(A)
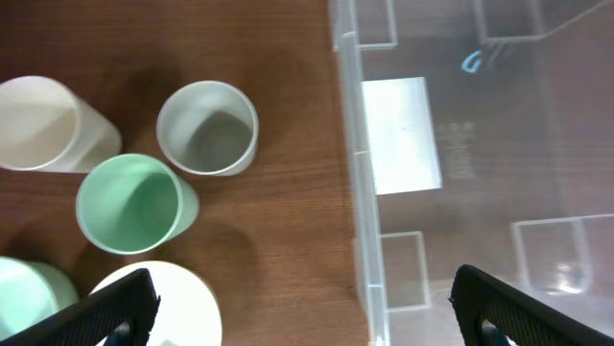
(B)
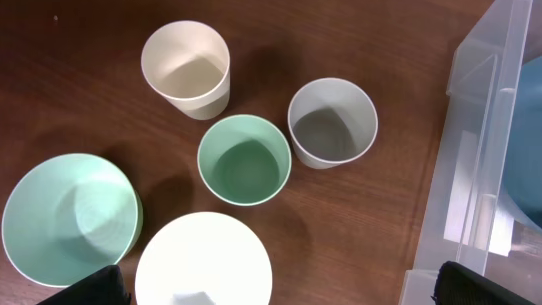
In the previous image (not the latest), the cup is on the left.
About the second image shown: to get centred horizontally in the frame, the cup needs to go right.
